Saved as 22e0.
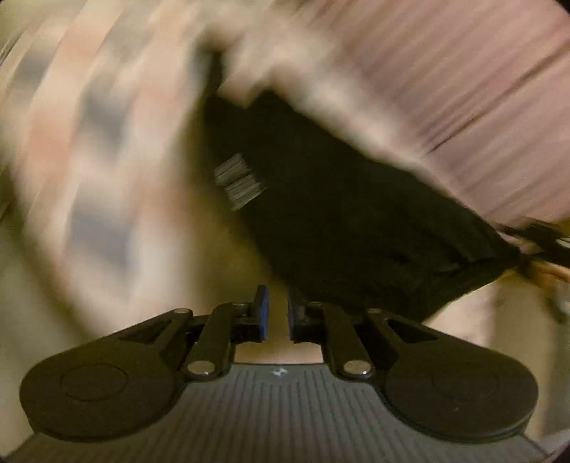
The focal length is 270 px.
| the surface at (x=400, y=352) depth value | 6 cm |
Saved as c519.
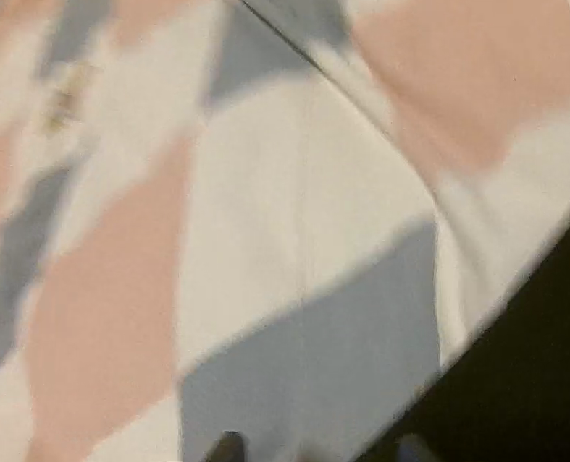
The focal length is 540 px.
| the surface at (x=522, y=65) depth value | 23 cm |
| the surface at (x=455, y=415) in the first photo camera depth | 4 cm |
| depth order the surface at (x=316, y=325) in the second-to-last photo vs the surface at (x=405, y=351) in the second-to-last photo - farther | the surface at (x=316, y=325) in the second-to-last photo |
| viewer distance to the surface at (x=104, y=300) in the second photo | 28 cm |
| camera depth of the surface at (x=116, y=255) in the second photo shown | 29 cm |
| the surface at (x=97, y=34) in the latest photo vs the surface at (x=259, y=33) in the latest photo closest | the surface at (x=259, y=33) in the latest photo |
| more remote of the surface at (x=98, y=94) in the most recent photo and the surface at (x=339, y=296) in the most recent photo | the surface at (x=98, y=94) in the most recent photo |
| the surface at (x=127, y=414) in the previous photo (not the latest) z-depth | 4 cm |
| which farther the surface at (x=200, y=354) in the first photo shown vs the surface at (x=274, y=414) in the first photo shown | the surface at (x=200, y=354) in the first photo shown |
